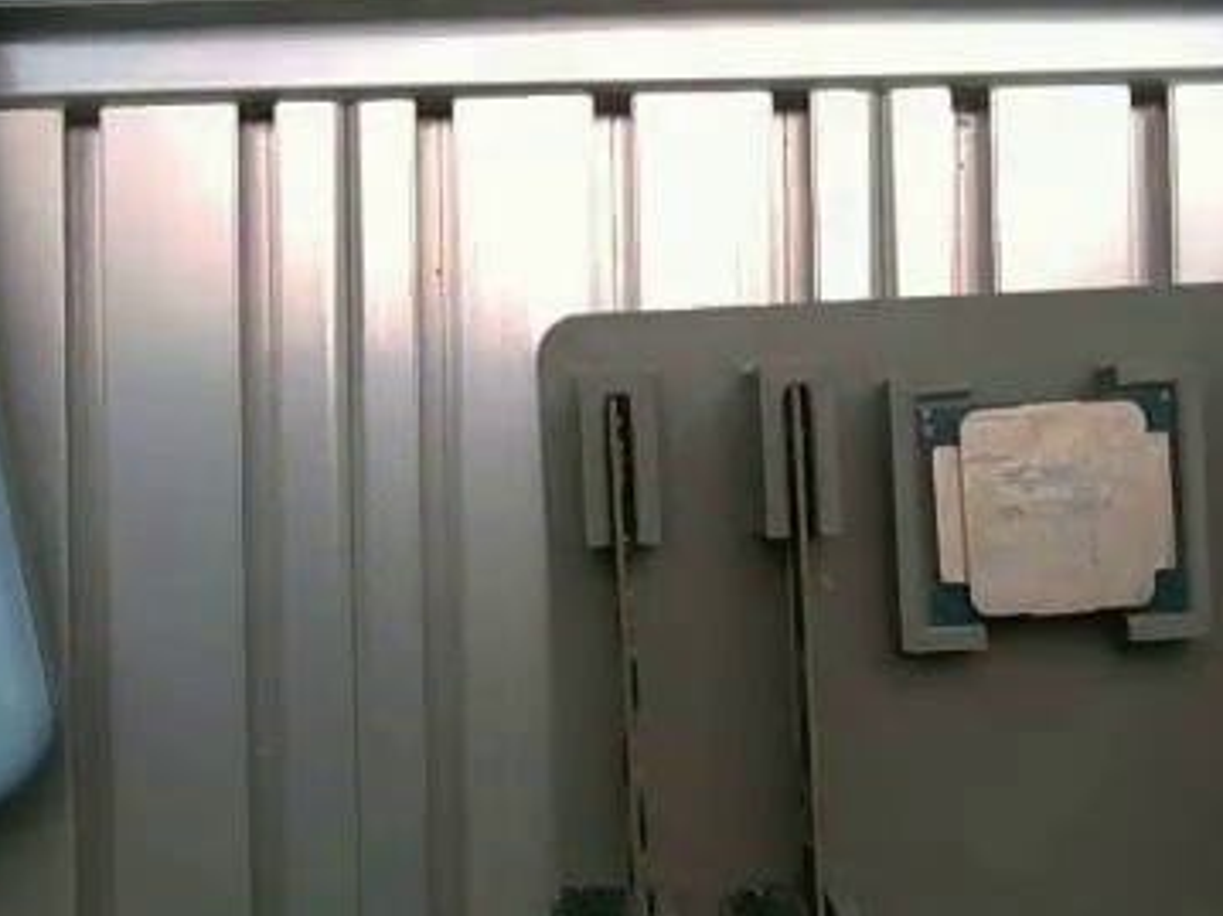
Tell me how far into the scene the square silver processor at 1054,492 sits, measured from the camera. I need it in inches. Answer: Roughly 11 in.
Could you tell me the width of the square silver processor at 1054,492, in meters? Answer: About 0.05 m, judging by the image.
